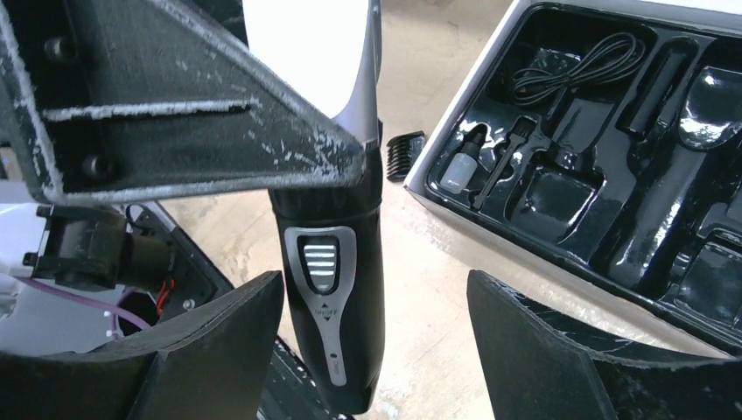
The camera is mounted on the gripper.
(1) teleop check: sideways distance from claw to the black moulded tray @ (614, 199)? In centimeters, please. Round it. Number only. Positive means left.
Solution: -17
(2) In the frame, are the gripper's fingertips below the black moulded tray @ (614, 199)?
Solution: yes
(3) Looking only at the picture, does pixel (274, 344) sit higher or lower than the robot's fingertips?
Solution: lower
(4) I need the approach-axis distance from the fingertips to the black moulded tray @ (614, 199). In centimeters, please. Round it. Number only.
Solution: 10
